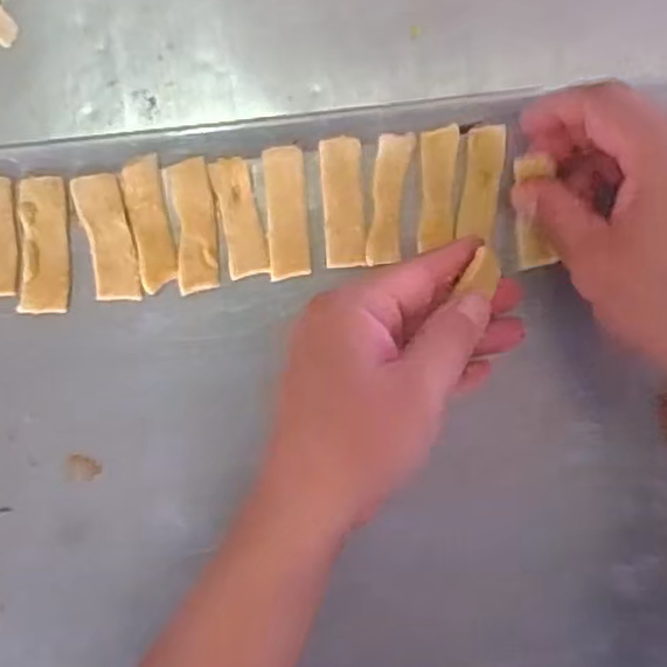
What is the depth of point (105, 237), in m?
0.35
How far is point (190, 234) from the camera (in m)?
0.35
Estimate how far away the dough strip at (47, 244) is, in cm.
35.1
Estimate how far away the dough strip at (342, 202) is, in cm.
35.1
